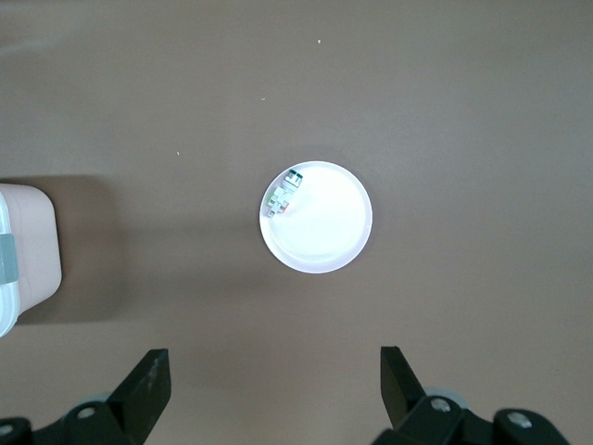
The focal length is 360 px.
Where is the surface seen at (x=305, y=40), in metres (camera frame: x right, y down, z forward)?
(0.011, -0.296, 0.575)

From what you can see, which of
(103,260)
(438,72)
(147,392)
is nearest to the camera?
(147,392)

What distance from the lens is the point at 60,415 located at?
64.8 centimetres

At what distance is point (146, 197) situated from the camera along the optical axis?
0.61 m

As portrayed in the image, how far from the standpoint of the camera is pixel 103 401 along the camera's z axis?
11.2 centimetres

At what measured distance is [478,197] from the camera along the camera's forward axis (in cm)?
59.5

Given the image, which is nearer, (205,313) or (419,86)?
(419,86)

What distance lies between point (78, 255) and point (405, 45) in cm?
65.3

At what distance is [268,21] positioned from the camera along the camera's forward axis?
57.3 centimetres

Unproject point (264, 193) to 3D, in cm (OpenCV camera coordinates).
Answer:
(-5.7, -5.1, 60.2)

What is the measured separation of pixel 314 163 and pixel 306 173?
21 millimetres

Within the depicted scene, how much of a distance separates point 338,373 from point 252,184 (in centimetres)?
36.2

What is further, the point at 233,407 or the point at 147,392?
the point at 233,407

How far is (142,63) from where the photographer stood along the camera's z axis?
1.914 feet

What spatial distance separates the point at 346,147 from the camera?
592 millimetres

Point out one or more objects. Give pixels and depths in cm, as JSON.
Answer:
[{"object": "pink plate", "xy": [324, 233], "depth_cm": 60.5}]

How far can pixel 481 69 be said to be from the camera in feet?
1.88

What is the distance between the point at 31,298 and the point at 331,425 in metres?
0.53
